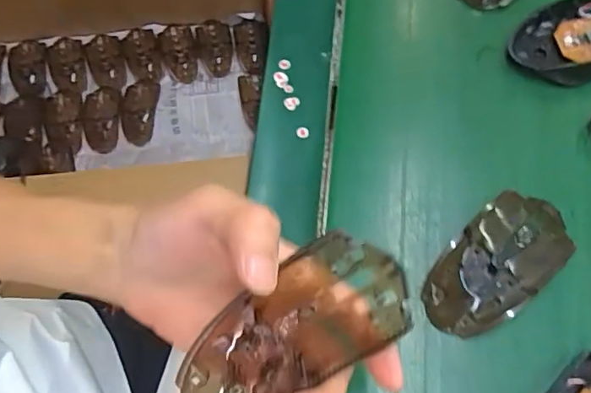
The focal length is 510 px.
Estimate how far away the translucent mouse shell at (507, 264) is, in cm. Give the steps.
Opposite edges: (554, 206), (434, 327)
Physical size ≈ 10.8 cm
Apparent size = sqrt((554 - 434)^2 + (327 - 206)^2) = 170 px
Depth = focal length * physical size / apparent size = 510 * 10.8 / 170 = 32.4 cm
